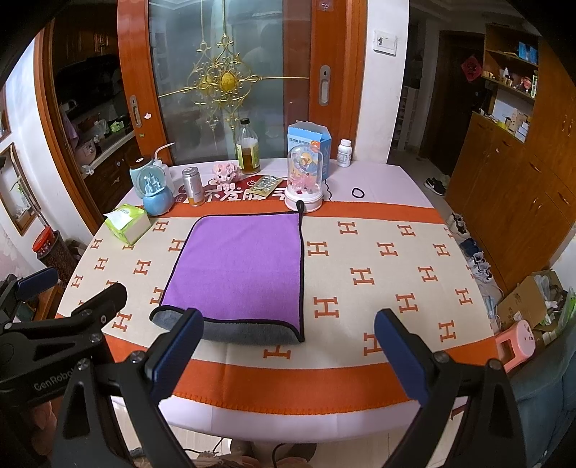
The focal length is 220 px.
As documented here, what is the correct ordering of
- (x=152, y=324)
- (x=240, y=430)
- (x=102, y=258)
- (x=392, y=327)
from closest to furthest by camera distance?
(x=392, y=327), (x=240, y=430), (x=152, y=324), (x=102, y=258)

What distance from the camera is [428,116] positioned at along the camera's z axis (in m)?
2.403

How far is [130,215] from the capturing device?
0.499 metres

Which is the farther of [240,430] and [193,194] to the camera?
[193,194]

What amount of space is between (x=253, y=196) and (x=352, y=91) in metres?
0.526

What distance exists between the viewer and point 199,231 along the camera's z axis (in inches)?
21.08

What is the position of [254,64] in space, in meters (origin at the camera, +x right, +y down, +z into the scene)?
(-0.123, -0.658, 0.582)

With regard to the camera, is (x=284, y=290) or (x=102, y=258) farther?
(x=102, y=258)

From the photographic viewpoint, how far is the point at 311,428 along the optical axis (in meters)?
0.255

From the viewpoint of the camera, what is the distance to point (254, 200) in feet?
2.067

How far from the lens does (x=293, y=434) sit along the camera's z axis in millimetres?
248

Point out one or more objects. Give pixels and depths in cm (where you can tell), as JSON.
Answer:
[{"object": "hair tie", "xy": [357, 192]}, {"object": "blue carton", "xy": [309, 139], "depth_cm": 59.6}]

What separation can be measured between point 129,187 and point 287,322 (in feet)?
6.193

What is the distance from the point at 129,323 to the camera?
359 millimetres

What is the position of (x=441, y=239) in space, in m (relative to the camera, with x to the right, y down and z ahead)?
(0.436, -0.022, 0.523)

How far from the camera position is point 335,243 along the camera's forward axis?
0.514 metres

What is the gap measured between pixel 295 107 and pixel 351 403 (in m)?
0.904

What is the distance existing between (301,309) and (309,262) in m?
0.115
